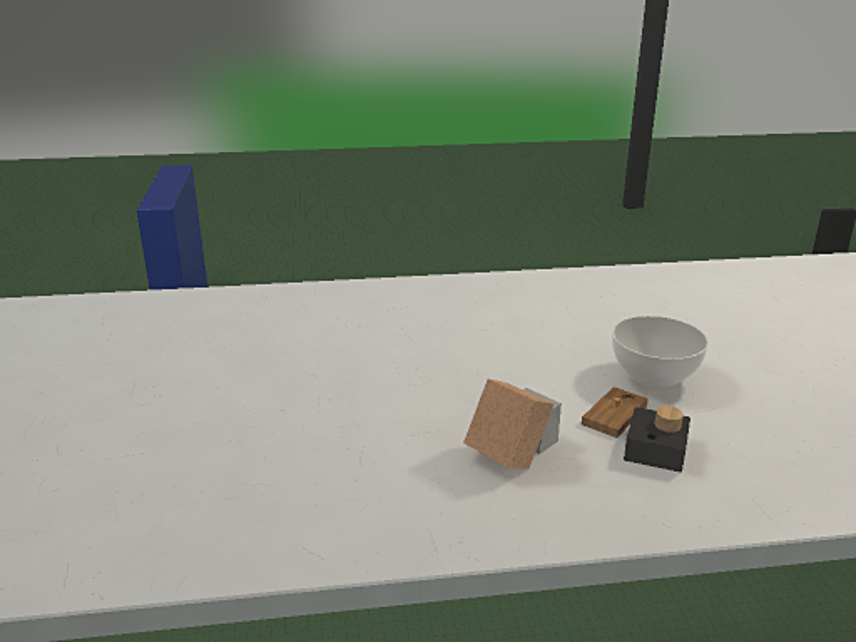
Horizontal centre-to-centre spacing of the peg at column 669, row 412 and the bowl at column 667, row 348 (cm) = 14.3
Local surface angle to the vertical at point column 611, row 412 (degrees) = 87
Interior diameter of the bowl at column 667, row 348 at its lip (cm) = 10.7
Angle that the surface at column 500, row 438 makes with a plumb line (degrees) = 30
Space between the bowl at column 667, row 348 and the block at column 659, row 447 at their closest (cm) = 6.4
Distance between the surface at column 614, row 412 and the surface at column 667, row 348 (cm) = 15.6
